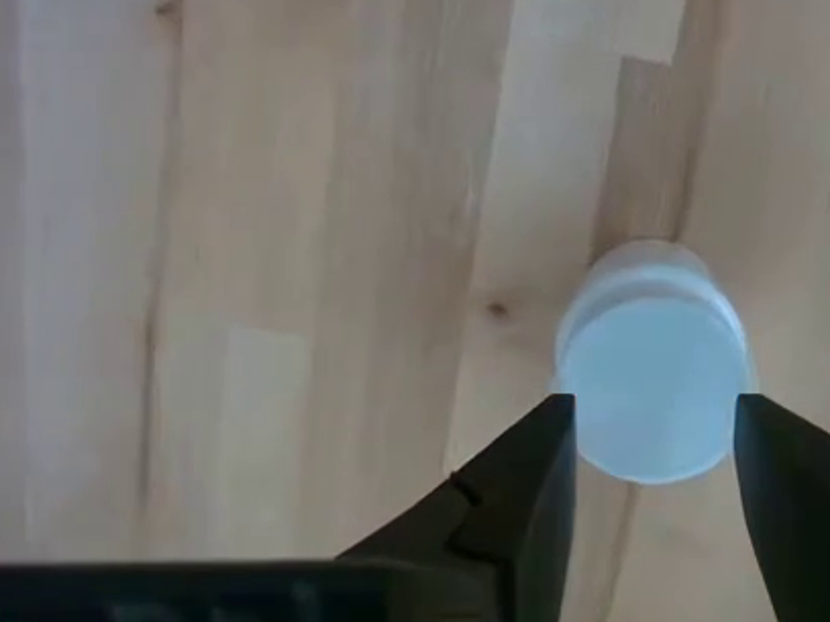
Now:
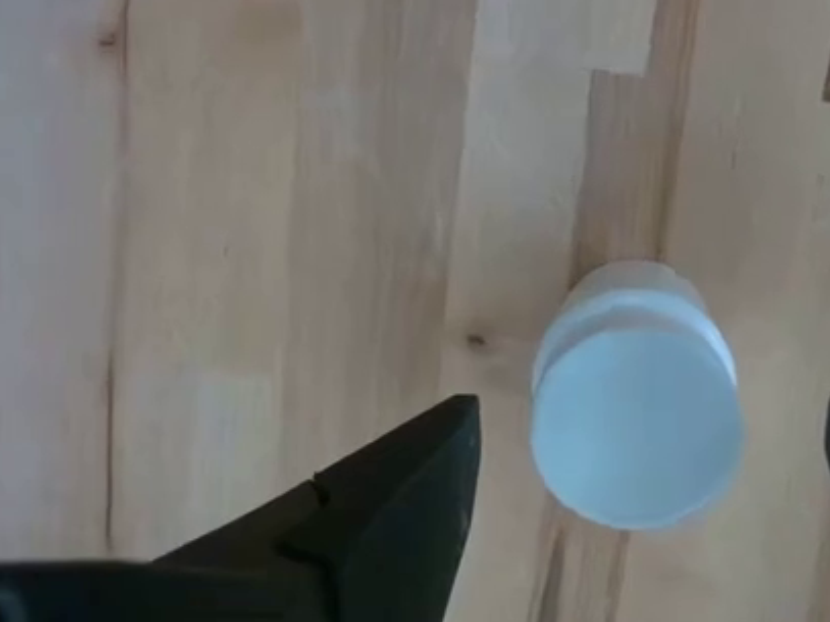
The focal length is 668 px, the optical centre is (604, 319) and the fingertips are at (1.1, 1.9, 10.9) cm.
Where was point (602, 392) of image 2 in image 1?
[624, 362]
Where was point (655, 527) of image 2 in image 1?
[665, 482]
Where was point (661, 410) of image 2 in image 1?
[678, 375]
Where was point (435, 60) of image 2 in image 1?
[473, 41]
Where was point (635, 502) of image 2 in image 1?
[650, 461]
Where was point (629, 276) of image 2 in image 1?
[648, 255]
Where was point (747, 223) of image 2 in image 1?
[763, 208]
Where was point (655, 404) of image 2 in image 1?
[673, 370]
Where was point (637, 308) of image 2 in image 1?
[659, 281]
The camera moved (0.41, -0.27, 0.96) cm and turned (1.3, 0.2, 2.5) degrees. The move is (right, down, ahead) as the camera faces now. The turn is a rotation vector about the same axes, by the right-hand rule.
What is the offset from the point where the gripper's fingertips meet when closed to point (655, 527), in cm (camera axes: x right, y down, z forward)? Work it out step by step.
In image 1: (665, 482)
Lens distortion: small
With the camera's turn undone = (665, 482) rotated by (-1.3, -0.2, -2.5) degrees = (670, 495)
Disparity in y = 495 - 527 = -32 px
Pixels from centre = 495 - 319 = 176 px
Depth = (focal length * move down - pixels from centre * move ahead) / disparity = (668 * (-0.27) - 176 * 0.96) / (-32) = (-180.36 - 168.96) / (-32) = -349.32 / (-32) = 10.9 cm
Right of the camera = (x - centre x) * depth / focal length = (655 - 604) * 10.9 / 668 = 0.8 cm
Down from the camera = (y - centre y) * depth / focal length = (527 - 319) * 10.9 / 668 = 3.4 cm
From the fingertips = (right, down, depth) - fingertips = (0.8, 3.4, 10.9) - (1.1, 1.9, 10.9) = (-0.3, 1.5, 0.0) cm
If I closed now, would that point be between the fingertips? maybe
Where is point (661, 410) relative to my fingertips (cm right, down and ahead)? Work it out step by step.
In image 1: (678, 375)
Lens distortion: small
With the camera's turn undone = (678, 375) rotated by (-1.3, -0.2, -2.5) degrees = (679, 387)
Disparity in y = 387 - 410 = -23 px
Pixels from centre = 387 - 319 = 68 px
Depth = (focal length * move down - pixels from centre * move ahead) / disparity = (668 * (-0.27) - 68 * 0.96) / (-23) = (-180.36 - 65.28) / (-23) = -245.64 / (-23) = 10.7 cm
Right of the camera = (x - centre x) * depth / focal length = (661 - 604) * 10.7 / 668 = 0.9 cm
Down from the camera = (y - centre y) * depth / focal length = (410 - 319) * 10.7 / 668 = 1.5 cm
From the fingertips = (right, down, depth) - fingertips = (0.9, 1.5, 10.7) - (1.1, 1.9, 10.9) = (-0.2, -0.4, -0.2) cm
If I closed now, would that point be between the fingertips? yes
